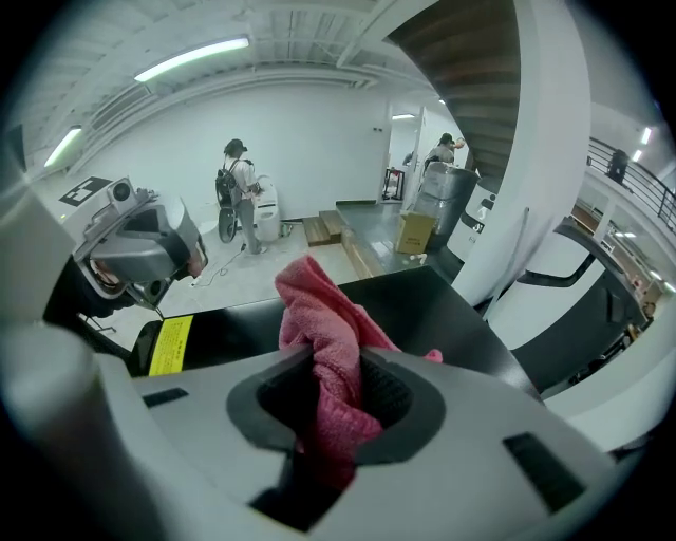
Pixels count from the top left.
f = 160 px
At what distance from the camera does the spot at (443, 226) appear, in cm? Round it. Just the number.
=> 179
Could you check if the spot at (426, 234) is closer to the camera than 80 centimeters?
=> nope
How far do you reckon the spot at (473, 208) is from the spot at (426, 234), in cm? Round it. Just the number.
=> 61
